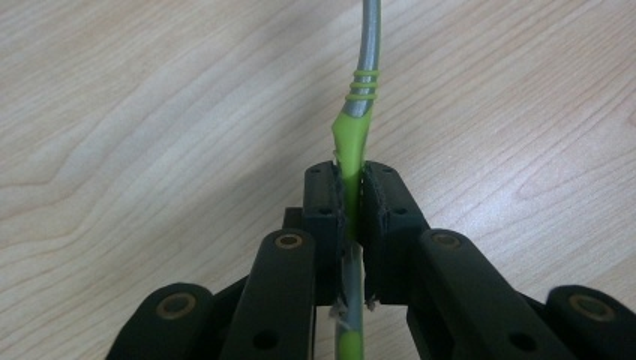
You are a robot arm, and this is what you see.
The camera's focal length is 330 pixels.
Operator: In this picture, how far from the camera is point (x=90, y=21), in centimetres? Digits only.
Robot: 14.6
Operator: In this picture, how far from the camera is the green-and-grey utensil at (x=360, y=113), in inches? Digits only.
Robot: 3.7
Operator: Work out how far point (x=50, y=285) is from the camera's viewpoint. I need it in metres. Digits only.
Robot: 0.143
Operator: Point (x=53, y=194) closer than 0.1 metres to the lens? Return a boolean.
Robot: False
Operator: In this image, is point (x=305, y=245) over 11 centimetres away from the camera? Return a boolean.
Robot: False
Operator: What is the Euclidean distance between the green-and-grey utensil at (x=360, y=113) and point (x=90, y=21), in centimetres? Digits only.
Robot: 13.7
